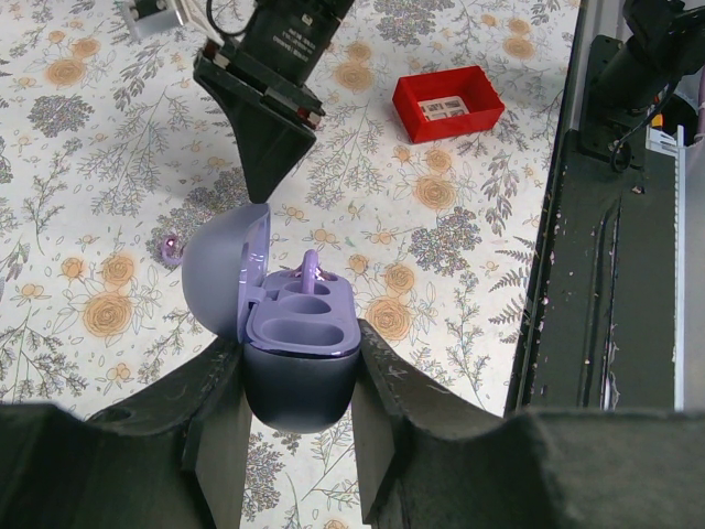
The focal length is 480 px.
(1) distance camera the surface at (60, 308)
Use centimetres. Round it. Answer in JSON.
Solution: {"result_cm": 37}
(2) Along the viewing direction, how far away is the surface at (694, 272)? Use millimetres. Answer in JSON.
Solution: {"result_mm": 490}
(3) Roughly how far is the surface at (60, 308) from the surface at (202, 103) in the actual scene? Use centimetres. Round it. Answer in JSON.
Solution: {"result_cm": 25}
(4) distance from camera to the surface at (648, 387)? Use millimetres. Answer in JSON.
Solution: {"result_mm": 425}
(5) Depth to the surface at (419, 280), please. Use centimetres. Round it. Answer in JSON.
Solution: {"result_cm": 44}
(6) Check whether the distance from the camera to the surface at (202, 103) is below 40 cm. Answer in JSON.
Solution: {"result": false}
